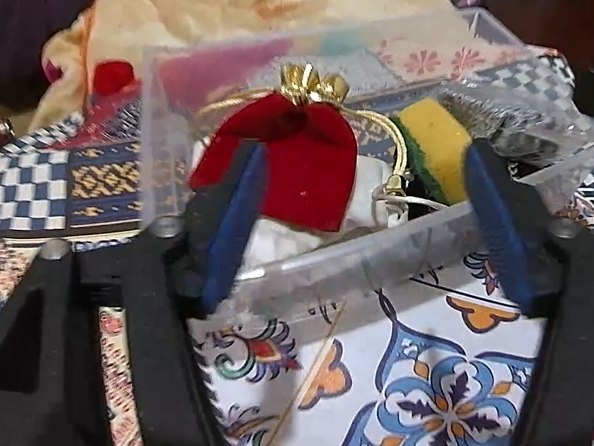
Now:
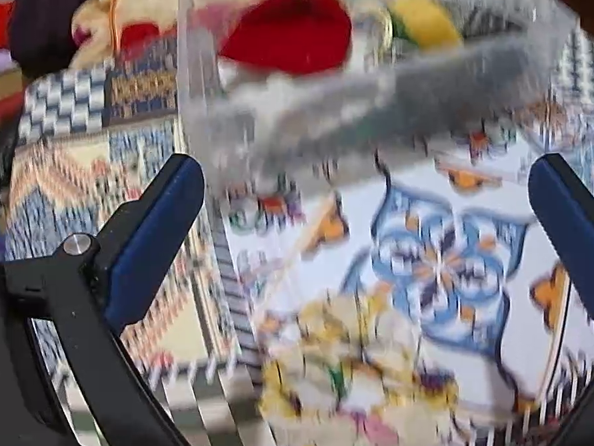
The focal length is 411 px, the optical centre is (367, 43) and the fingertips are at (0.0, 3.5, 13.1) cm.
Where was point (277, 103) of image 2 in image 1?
[267, 256]
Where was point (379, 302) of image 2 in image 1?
out of view
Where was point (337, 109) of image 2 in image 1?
[335, 250]
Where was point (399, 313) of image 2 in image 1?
out of view
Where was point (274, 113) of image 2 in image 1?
[263, 263]
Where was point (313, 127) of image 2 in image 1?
[309, 268]
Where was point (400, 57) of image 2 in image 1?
[414, 192]
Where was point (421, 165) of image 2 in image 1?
[431, 302]
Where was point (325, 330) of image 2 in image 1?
out of view
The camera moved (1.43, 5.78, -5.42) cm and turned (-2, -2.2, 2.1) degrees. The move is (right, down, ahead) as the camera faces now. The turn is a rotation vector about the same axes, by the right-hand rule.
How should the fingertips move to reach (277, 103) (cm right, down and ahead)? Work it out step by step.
Match in image 1: (267, 256)
Lens distortion: too large to triangulate
Depth by eye ≈ 19.6 cm
Right of the camera ≈ -4.4 cm
Down from the camera ≈ 3.0 cm
Offset = (right, down, depth) − fingertips = (-4.4, 3.0, 19.6) − (0.0, 3.5, 13.1) = (-4.4, -0.5, 6.5) cm
If I closed now, would that point be between the fingertips? no
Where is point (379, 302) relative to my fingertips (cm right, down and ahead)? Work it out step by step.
Match in image 1: out of view, so can't triangulate
Depth by eye ≈ 16.4 cm
Right of the camera ≈ 0.6 cm
Down from the camera ≈ 12.1 cm
Offset = (right, down, depth) − fingertips = (0.6, 12.1, 16.4) − (0.0, 3.5, 13.1) = (0.6, 8.6, 3.3) cm
If I closed now, would that point be between the fingertips? no
